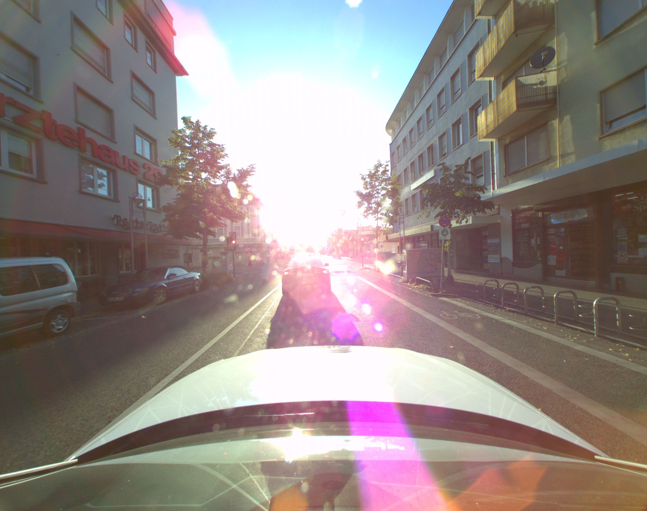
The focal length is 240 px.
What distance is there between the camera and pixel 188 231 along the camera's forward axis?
46.7ft

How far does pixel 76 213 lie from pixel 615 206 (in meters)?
20.2

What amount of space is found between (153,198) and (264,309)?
1407 centimetres

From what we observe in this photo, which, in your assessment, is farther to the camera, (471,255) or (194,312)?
(471,255)

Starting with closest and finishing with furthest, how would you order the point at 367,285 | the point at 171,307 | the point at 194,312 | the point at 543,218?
the point at 194,312 → the point at 171,307 → the point at 367,285 → the point at 543,218

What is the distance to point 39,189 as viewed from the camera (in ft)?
29.9

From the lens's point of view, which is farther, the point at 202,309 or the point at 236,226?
the point at 236,226

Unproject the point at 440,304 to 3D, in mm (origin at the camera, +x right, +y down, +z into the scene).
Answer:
(3289, 1452, 7059)

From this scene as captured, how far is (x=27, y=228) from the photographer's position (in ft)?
25.5

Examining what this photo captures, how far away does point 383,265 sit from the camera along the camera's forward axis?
18740mm

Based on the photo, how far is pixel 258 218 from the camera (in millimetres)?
45963

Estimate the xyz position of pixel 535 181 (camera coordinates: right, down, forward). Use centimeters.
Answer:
(718, -248, 838)

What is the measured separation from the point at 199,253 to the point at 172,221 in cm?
3004

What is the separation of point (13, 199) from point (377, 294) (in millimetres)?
13063

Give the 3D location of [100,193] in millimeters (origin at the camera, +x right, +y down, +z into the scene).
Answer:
(-11279, -2951, 12010)

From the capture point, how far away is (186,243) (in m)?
15.6

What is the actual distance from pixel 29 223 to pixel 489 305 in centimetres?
1533

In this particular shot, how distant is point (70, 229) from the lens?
9.66 meters

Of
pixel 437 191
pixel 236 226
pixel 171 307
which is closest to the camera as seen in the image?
pixel 171 307

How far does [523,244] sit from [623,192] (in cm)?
402

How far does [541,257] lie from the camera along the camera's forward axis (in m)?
10.3

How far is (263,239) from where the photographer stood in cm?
4638

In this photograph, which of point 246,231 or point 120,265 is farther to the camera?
point 246,231
